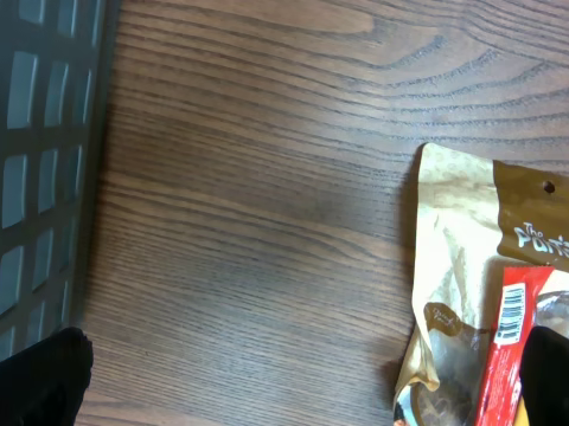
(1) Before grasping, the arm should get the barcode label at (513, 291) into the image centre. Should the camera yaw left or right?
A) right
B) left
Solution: A
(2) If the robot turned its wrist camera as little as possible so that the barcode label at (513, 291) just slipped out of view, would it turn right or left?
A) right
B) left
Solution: B
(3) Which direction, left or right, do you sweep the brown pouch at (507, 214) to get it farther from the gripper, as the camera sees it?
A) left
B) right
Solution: B
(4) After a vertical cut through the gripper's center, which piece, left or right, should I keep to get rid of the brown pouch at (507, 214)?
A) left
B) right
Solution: A
